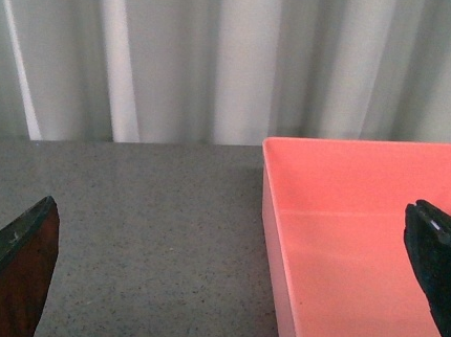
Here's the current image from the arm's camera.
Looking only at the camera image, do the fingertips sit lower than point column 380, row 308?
no
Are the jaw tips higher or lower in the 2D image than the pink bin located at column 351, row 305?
higher
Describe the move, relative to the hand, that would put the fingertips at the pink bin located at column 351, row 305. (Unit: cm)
right by 15.2; down by 29.8; forward by 18.7
